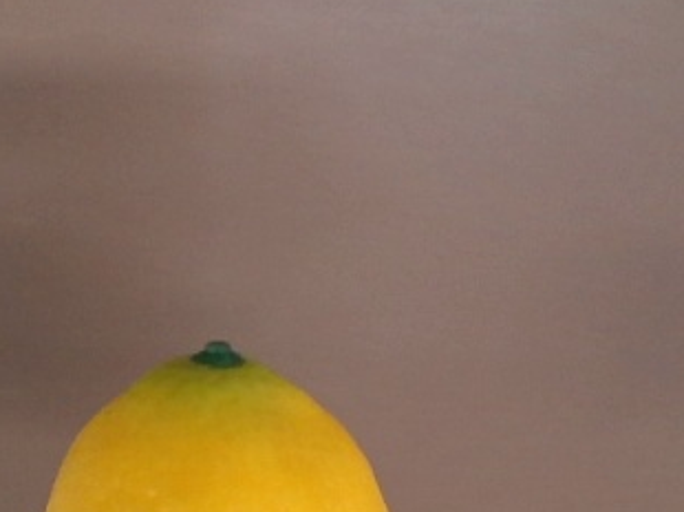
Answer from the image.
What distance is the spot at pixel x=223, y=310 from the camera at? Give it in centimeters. Approximately 38.5 centimeters.
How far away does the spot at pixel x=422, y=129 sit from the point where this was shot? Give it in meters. Approximately 0.375 meters.
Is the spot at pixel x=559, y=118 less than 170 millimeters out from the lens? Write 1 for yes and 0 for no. 0
